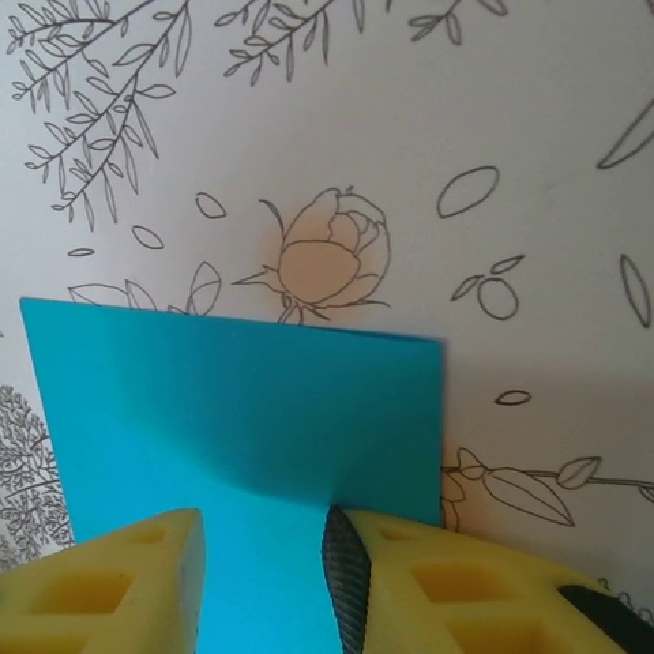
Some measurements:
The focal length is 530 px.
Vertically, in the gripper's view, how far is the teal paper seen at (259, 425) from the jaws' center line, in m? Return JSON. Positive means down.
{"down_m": -0.016}
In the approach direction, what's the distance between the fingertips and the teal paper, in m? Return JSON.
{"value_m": 0.008}
